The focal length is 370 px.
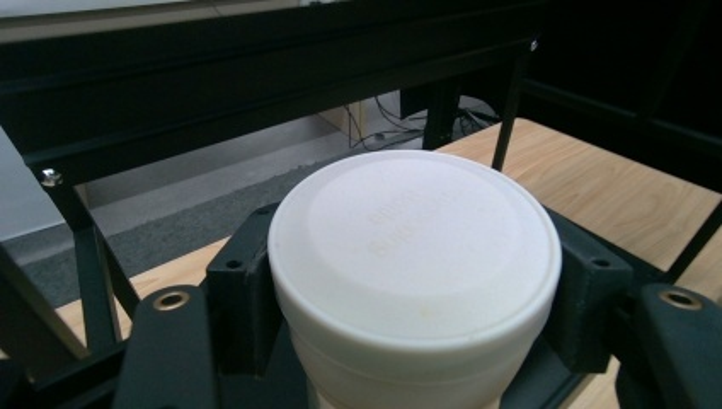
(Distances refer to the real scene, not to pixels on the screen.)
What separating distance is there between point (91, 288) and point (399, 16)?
249 millimetres

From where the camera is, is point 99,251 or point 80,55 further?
point 99,251

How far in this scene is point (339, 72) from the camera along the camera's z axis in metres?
0.233

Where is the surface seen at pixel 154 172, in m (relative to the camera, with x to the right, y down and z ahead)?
(-0.925, -0.140, 1.652)

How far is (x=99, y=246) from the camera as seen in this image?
0.229 m

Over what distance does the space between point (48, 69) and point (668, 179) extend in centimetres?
60.9

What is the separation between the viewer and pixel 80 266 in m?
0.216

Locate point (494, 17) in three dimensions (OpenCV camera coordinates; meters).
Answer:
(0.103, -0.143, 0.281)

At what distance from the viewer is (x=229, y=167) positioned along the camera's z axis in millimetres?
1686

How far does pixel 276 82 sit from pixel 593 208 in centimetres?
39.0

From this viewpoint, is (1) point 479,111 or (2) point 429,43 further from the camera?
(1) point 479,111

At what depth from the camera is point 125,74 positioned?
0.172m

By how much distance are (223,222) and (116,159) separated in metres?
1.251

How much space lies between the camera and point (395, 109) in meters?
2.098

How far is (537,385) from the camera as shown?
0.832ft

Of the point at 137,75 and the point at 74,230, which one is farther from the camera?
the point at 74,230

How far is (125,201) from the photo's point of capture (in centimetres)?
147.0
